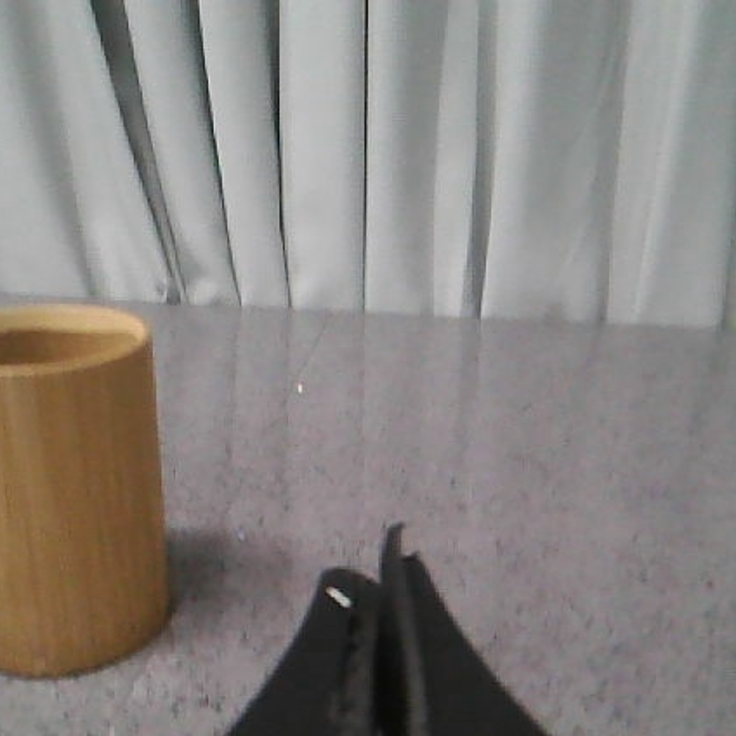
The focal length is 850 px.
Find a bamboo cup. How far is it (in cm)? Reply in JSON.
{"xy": [39, 391], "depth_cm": 28.7}
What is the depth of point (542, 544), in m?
0.43
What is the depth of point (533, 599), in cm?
38.5
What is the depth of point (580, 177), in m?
0.74
